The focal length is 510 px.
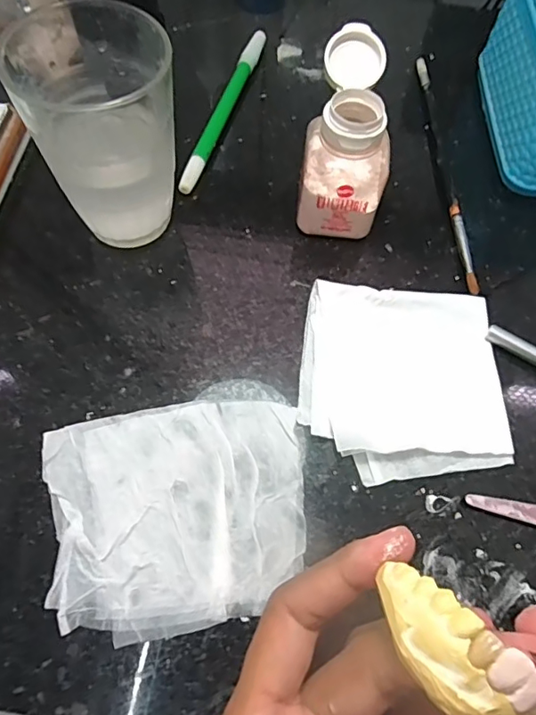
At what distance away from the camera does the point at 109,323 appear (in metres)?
0.255

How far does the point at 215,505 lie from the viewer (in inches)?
8.58

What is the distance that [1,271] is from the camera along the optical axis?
0.263 m

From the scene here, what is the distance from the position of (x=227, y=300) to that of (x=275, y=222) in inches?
2.30

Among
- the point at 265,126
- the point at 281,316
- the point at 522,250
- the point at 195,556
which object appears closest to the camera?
the point at 195,556

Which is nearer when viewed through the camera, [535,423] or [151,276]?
[535,423]

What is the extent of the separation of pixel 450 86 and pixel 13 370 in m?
0.325

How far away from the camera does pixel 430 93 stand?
33.7 centimetres

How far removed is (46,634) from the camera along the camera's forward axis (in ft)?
0.636

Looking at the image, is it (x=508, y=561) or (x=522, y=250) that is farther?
(x=522, y=250)

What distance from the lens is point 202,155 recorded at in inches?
11.68

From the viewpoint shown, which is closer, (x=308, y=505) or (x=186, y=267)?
(x=308, y=505)

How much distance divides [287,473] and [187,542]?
0.051 meters

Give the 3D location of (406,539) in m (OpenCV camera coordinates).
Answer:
(0.043, 0.056, 0.159)

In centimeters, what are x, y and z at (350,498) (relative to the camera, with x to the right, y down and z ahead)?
(3.6, 6.1, 22.3)

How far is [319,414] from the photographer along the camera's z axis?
23.1 centimetres

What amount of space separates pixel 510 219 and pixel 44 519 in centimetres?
28.9

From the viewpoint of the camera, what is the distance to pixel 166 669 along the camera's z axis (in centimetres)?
19.2

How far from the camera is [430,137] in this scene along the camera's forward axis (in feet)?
1.046

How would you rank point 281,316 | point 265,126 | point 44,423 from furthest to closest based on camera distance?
point 265,126
point 281,316
point 44,423

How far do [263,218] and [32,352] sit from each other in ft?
0.460

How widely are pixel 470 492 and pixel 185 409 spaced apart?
0.434ft

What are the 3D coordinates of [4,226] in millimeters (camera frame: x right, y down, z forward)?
(-143, -71, 277)
